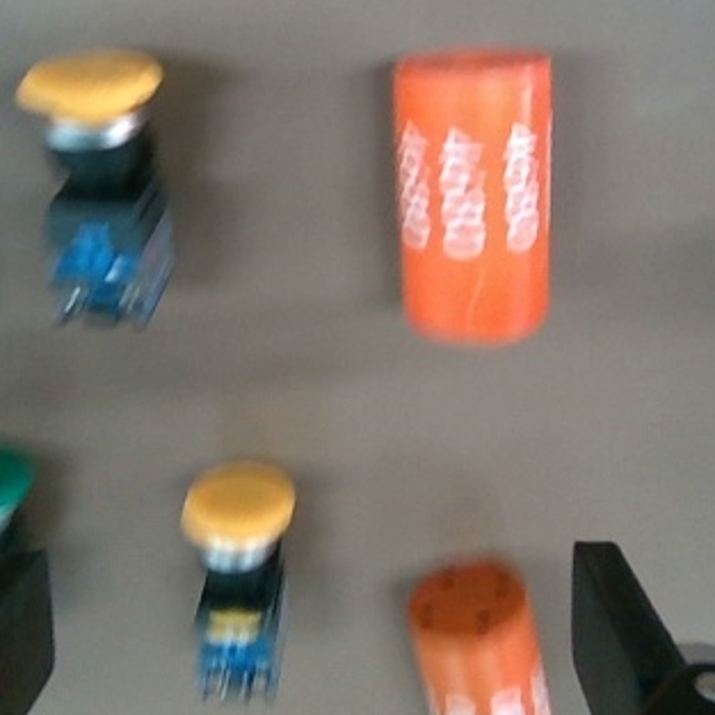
- From this photo, how wide is the yellow-capped button at column 94, row 85? Measure in millimeters.
- 39 mm.
